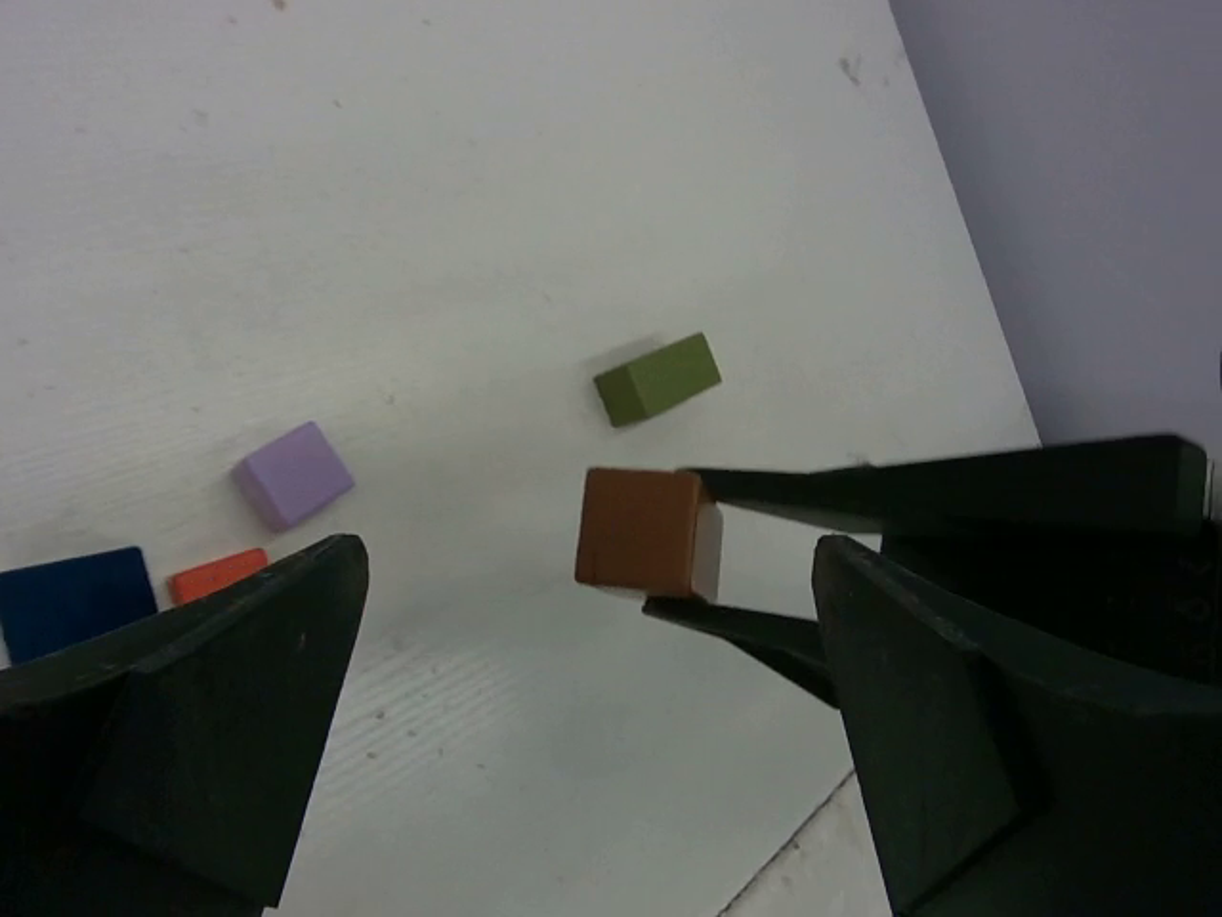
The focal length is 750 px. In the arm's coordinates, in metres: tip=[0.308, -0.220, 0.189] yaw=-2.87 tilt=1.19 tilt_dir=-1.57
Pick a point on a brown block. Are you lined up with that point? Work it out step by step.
Brown block: at (652, 524)
Going straight down, the gripper lands at: (334, 627)
Offset right in the picture ~ 0.047 m
Offset up in the picture ~ 0.024 m
Picture right, in the arm's axes = (cos(yaw), sin(yaw)) = (cos(-2.87), sin(-2.87)) = (-0.963, -0.268)
Picture up, in the arm's axes = (-sin(yaw), cos(yaw)) = (0.268, -0.963)
Move = offset right * picture right + offset up * picture up = 0.047 * (-0.963, -0.268) + 0.024 * (0.268, -0.963) = (-0.039, -0.036) m
Goal = tip + move = (0.308, -0.220) + (-0.039, -0.036) = (0.269, -0.256) m
Distance to move = sqrt((-0.039)**2 + (-0.036)**2) = 0.053 m
Lined up (within 0.02 m)? 0.053 >= 0.02, so no
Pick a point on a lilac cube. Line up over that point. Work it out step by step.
Lilac cube: at (294, 476)
Going straight down, the gripper lands at: (334, 627)
Offset right in the picture ~ -0.027 m
Offset up in the picture ~ 0.052 m
Picture right, in the arm's axes = (cos(yaw), sin(yaw)) = (cos(-2.87), sin(-2.87)) = (-0.963, -0.268)
Picture up, in the arm's axes = (-sin(yaw), cos(yaw)) = (0.268, -0.963)
Move = offset right * picture right + offset up * picture up = -0.027 * (-0.963, -0.268) + 0.052 * (0.268, -0.963) = (0.040, -0.043) m
Goal = tip + move = (0.308, -0.220) + (0.040, -0.043) = (0.348, -0.263) m
Distance to move = sqrt(0.040**2 + (-0.043)**2) = 0.059 m
Lined up before moving (within 0.02 m)? 0.059 >= 0.02, so no
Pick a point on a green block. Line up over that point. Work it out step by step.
Green block: at (659, 381)
Going straight down, the gripper lands at: (334, 627)
Offset right in the picture ~ 0.147 m
Offset up in the picture ~ 0.130 m
Picture right, in the arm's axes = (cos(yaw), sin(yaw)) = (cos(-2.87), sin(-2.87)) = (-0.963, -0.268)
Picture up, in the arm's axes = (-sin(yaw), cos(yaw)) = (0.268, -0.963)
Move = offset right * picture right + offset up * picture up = 0.147 * (-0.963, -0.268) + 0.130 * (0.268, -0.963) = (-0.107, -0.165) m
Goal = tip + move = (0.308, -0.220) + (-0.107, -0.165) = (0.201, -0.385) m
Distance to move = sqrt((-0.107)**2 + (-0.165)**2) = 0.197 m
Lined up before moving (within 0.02 m)? 0.197 >= 0.02, so no
